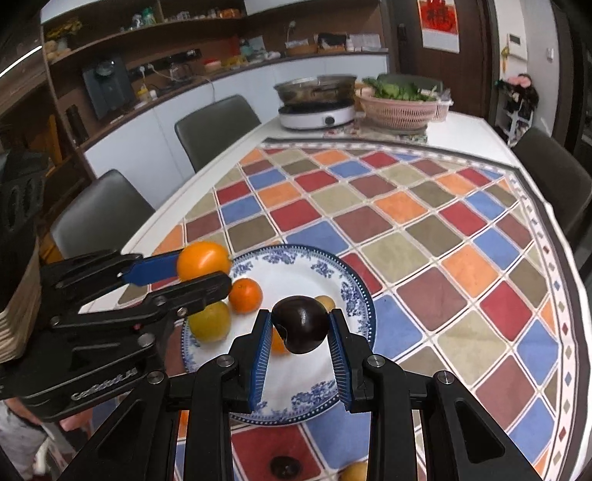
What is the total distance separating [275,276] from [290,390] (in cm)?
14.0

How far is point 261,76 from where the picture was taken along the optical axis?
142.6cm

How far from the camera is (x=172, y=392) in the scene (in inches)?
2.32

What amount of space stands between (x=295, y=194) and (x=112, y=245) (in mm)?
688

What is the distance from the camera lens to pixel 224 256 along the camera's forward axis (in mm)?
146

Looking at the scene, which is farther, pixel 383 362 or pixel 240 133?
pixel 240 133

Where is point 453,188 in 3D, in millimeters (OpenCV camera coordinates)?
(291, -101, 366)

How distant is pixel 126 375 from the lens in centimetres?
6.3

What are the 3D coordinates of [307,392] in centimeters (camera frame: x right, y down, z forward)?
(1.0, 13.7, 18.2)

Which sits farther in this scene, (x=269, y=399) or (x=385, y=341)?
(x=385, y=341)

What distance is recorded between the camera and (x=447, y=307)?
21.9 centimetres

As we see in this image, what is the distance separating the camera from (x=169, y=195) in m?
1.04

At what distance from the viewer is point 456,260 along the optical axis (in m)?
0.26

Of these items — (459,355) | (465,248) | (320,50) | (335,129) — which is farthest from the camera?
(320,50)

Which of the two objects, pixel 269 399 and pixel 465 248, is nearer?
pixel 269 399

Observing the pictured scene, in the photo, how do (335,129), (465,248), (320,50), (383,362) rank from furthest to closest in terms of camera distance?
(320,50), (335,129), (465,248), (383,362)

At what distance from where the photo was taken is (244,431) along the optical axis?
0.17 meters

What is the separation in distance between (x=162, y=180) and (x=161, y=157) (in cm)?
11.4

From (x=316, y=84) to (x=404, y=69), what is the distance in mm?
1700

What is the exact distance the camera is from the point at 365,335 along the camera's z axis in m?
0.21

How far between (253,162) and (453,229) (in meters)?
0.46

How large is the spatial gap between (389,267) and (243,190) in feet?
1.06

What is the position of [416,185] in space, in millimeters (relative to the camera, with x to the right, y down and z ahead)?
(218, -102, 384)
